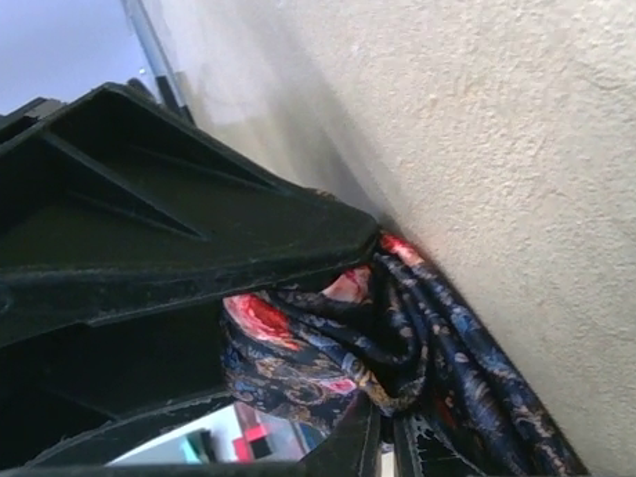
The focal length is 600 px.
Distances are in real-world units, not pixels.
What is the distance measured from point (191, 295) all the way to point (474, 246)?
0.202 feet

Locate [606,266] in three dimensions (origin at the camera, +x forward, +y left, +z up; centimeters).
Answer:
(7.5, -3.8, -0.4)

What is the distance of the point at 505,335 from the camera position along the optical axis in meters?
0.11

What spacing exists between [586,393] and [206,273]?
7.9cm

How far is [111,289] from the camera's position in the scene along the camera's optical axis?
128mm

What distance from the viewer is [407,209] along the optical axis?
0.443 ft

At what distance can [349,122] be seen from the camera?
15.4 centimetres

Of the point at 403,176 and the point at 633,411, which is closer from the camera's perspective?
the point at 633,411

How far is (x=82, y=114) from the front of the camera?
0.15 metres

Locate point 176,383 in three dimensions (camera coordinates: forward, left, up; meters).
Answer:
(0.163, 0.037, -0.038)

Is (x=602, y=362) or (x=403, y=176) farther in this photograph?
(x=403, y=176)

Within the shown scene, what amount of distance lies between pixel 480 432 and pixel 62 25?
0.76m

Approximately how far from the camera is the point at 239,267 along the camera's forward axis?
13.2cm

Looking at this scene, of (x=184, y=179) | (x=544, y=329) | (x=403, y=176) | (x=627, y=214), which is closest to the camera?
(x=627, y=214)

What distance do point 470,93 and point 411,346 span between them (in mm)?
59

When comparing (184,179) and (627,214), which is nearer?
(627,214)

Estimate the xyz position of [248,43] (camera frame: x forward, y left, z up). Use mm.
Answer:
(236, 26, 74)

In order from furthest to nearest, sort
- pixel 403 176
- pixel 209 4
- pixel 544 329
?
pixel 209 4 → pixel 403 176 → pixel 544 329

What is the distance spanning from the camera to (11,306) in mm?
125

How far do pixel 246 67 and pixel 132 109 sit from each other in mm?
102

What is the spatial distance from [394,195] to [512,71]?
5.9 cm

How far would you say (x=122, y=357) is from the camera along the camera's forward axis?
17.1 cm

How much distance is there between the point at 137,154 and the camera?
6.27 inches
